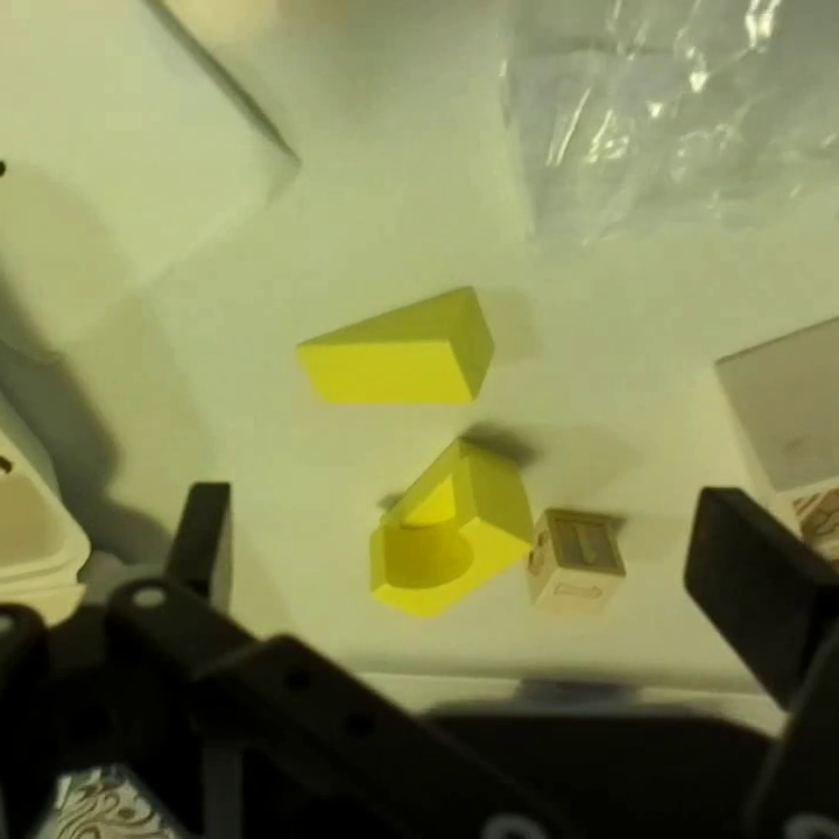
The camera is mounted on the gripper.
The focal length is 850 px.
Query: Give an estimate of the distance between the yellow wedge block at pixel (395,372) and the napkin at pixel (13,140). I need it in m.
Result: Best guess: 0.139 meters.
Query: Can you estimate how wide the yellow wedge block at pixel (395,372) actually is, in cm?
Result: Something like 3.3 centimeters.
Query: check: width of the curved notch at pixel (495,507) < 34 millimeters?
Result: no
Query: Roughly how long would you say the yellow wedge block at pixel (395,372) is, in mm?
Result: That's around 65 millimeters.
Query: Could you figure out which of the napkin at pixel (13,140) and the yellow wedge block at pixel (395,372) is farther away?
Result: That's the yellow wedge block.
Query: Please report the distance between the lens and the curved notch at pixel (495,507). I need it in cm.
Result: Estimated at 31.0 centimeters.
